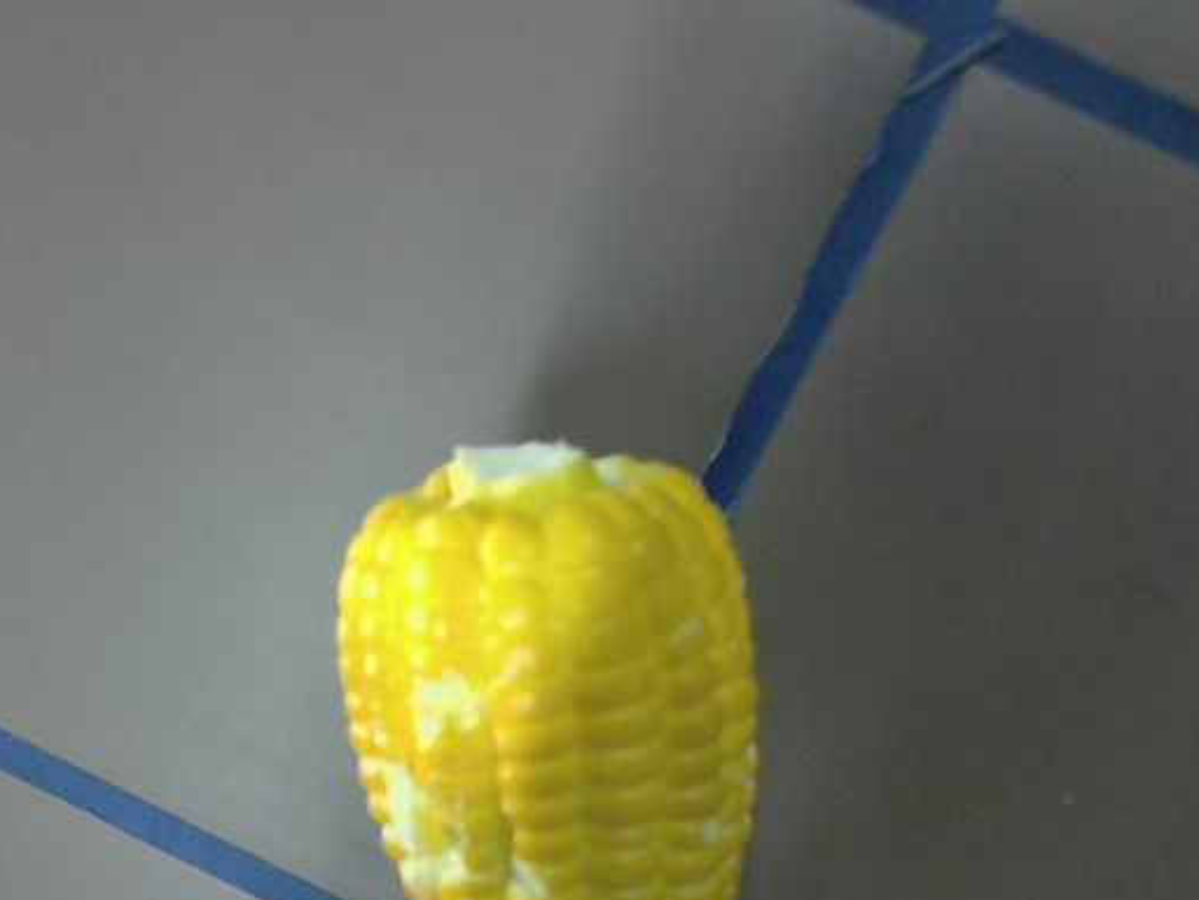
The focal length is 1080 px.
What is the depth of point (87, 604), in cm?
26.6
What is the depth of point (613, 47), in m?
0.234
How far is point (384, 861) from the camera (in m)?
0.266
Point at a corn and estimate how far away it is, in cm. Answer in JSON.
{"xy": [550, 655], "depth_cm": 11.1}
